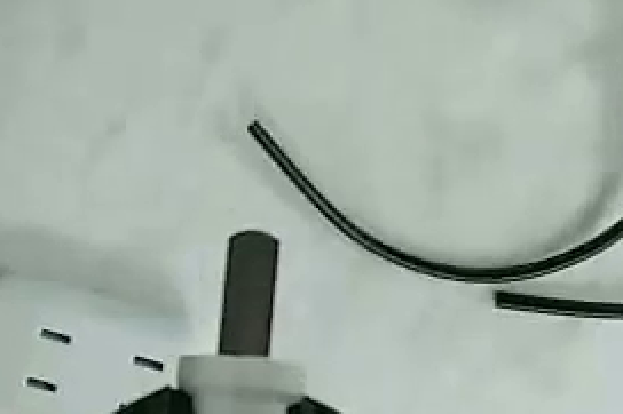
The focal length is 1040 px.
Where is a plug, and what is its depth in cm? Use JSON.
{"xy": [56, 348], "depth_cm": 25.7}
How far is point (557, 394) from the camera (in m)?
0.28
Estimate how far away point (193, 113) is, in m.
0.26
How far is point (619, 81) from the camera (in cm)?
26.1
